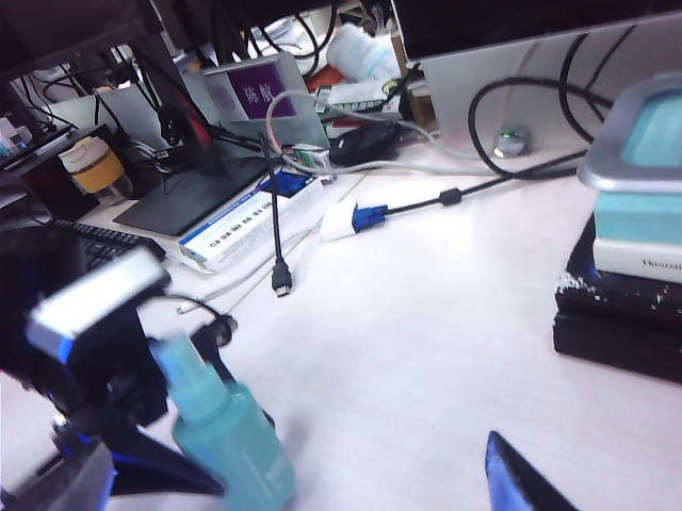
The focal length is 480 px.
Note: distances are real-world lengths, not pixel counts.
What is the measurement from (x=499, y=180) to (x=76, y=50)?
568 mm

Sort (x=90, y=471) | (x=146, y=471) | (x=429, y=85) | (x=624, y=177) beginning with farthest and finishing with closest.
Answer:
(x=429, y=85) → (x=624, y=177) → (x=146, y=471) → (x=90, y=471)

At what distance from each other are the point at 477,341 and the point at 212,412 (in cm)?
20.1

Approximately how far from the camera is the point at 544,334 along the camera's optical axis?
13.69 inches

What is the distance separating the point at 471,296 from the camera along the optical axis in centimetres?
40.4

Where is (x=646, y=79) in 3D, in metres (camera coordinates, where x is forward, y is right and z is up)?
(0.416, 0.256, 0.150)

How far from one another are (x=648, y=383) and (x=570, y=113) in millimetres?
299

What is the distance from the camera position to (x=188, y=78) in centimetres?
82.1

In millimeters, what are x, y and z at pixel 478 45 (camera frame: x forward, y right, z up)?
(333, 90, 143)

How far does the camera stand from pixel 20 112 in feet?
3.375

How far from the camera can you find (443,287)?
424mm

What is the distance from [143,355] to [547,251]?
1.060ft

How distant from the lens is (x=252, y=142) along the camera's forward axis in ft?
2.756

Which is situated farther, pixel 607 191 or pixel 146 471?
pixel 607 191

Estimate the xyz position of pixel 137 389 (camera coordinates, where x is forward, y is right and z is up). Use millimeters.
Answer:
(284, -122, -79)

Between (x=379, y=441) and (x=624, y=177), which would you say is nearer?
(x=624, y=177)

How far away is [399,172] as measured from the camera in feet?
2.063

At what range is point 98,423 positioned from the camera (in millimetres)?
262

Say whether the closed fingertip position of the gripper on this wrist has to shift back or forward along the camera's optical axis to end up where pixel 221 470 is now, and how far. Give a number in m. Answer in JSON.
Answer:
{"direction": "forward", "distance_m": 0.168}

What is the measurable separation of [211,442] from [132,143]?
907mm

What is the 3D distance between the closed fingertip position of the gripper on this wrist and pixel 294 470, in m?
0.260

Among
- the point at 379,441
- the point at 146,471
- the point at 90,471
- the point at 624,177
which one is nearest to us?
the point at 90,471

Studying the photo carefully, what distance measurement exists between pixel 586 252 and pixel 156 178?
85.0 centimetres

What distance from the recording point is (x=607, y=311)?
298mm

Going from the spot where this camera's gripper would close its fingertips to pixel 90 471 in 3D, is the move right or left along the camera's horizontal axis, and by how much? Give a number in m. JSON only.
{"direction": "left", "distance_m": 0.038}

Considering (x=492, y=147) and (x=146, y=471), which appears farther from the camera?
(x=492, y=147)

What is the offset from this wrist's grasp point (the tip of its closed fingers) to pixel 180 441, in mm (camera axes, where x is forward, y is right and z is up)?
(166, -81, -64)
